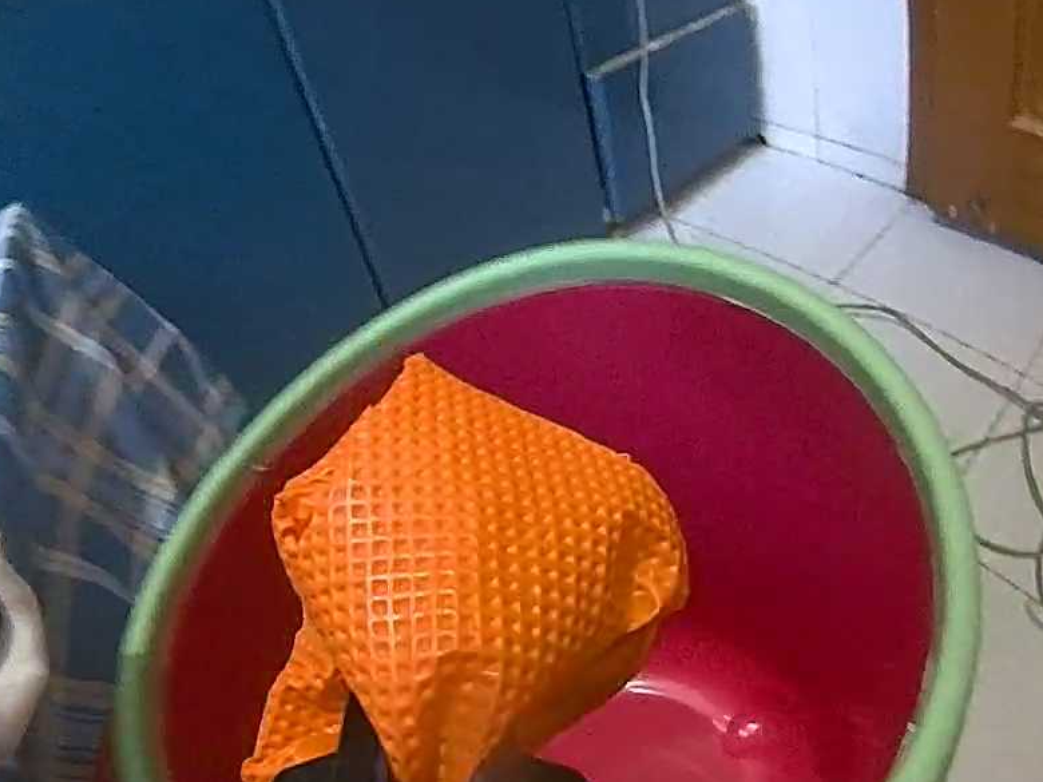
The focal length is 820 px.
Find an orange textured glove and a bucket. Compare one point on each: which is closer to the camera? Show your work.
Orange textured glove: at (483, 563), depth ≈ 10.9 cm
Bucket: at (780, 745), depth ≈ 37.5 cm
Depths: 10.9 < 37.5
Answer: orange textured glove
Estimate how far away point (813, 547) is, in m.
0.285
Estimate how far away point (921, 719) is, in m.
0.150
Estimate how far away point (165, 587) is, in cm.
25.6
